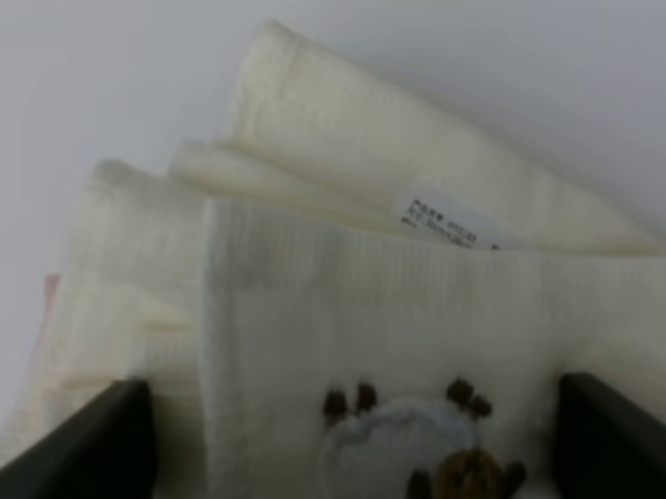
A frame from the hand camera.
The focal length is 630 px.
range to pixel [28, 102] (cm) ... 18.6
pixel [370, 344] or pixel [71, 126] nearer camera ... pixel [370, 344]
larger camera distance pixel [318, 195] or pixel [129, 45] ... pixel [129, 45]
distance from pixel [460, 424] to pixel [71, 126] (cm) ... 13.8
depth separation pixel [460, 424] to pixel [644, 210] (cm) ... 4.7
